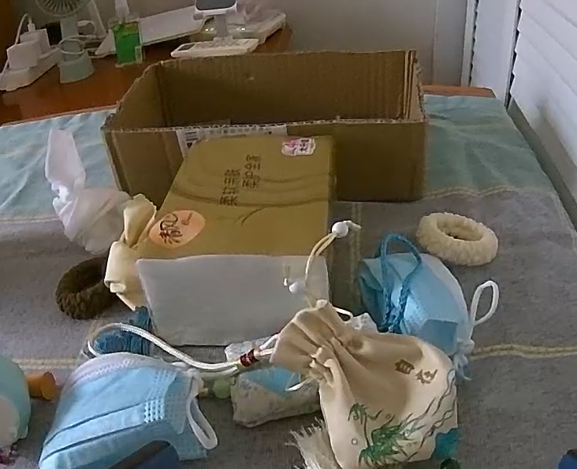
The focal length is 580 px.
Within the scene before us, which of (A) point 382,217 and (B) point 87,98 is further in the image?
(B) point 87,98

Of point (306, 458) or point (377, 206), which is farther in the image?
point (377, 206)

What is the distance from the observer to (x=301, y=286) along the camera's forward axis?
270mm

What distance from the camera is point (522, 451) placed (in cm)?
23.1

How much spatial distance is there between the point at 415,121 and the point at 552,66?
183 mm

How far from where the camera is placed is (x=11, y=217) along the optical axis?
45.3 cm

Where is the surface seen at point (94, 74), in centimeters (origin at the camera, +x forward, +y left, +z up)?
(91.5, 32.3, 26.8)

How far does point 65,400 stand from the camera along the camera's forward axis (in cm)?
26.0

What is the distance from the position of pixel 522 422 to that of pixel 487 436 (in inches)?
0.75

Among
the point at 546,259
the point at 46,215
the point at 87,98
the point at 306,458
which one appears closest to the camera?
the point at 306,458

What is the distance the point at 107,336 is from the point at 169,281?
0.065 m

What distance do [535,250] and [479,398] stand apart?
12.4 cm

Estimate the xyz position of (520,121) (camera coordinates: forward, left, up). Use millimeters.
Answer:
(551, -227, 118)

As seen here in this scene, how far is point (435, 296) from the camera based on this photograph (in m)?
0.271

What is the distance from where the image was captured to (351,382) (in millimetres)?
231

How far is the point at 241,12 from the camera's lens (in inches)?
37.00

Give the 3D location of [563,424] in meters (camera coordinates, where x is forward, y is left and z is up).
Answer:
(0.240, -0.126, -0.086)

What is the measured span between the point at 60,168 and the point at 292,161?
5.85 inches

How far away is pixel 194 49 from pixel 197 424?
73.3cm

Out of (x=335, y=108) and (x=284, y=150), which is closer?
(x=284, y=150)

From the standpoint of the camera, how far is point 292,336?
24.1 centimetres

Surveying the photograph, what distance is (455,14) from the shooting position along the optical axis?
1.003m

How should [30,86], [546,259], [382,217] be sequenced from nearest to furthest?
[546,259]
[382,217]
[30,86]
